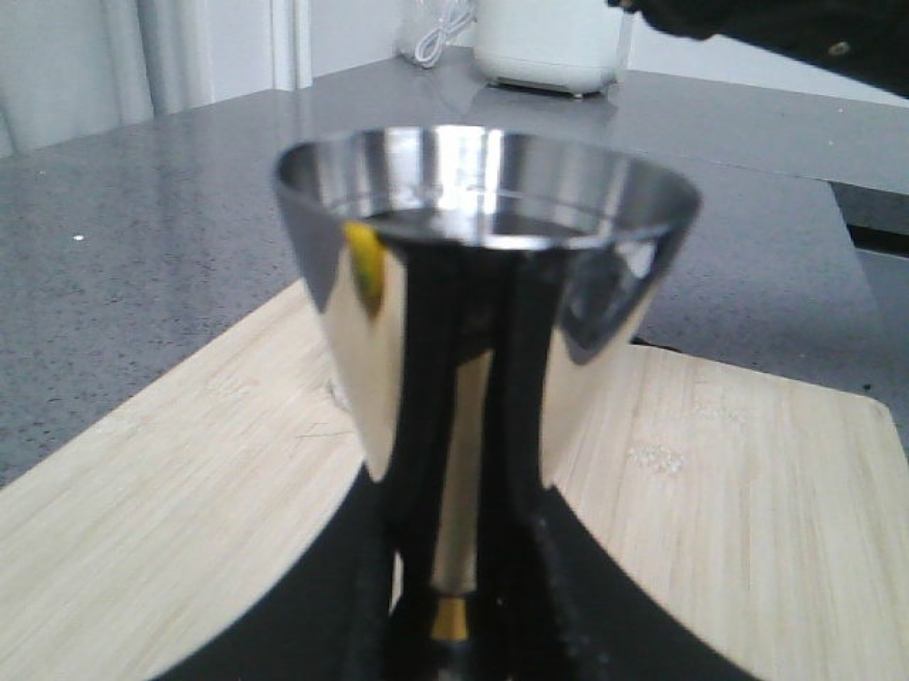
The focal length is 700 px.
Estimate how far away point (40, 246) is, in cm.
41.5
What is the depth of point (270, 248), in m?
0.44
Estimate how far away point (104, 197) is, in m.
0.49
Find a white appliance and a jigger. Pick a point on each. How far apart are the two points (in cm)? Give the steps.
White appliance: pixel (565, 46), depth ~ 91.9 cm
Jigger: pixel (480, 263), depth ~ 5.8 cm
Offset across the image ~ 37.2 cm
Depth offset = 91.9 - 5.8 = 86.1 cm
Total distance = sqrt(offset across the image**2 + depth offset**2) = sqrt(37.2**2 + 86.1**2) = 93.8 cm
